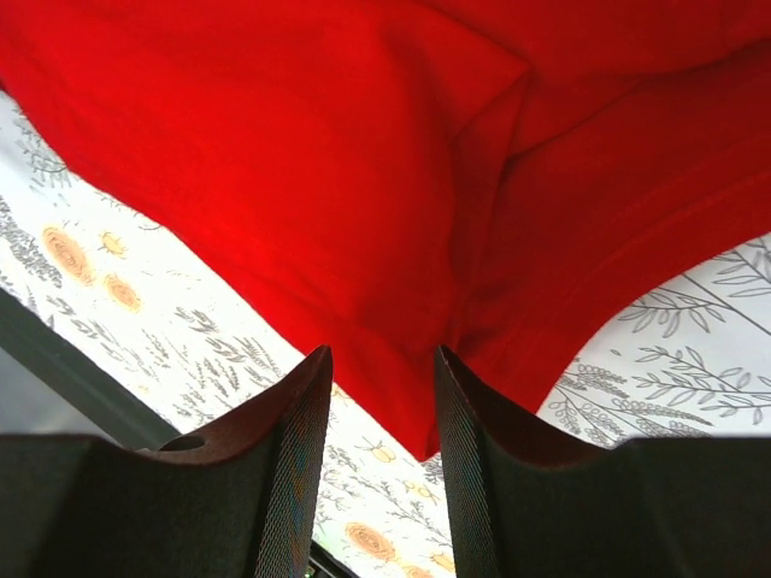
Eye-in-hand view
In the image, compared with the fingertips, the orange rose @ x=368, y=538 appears lower.
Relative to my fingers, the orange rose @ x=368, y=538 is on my left.
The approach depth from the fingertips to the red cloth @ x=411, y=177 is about 2.0 cm.
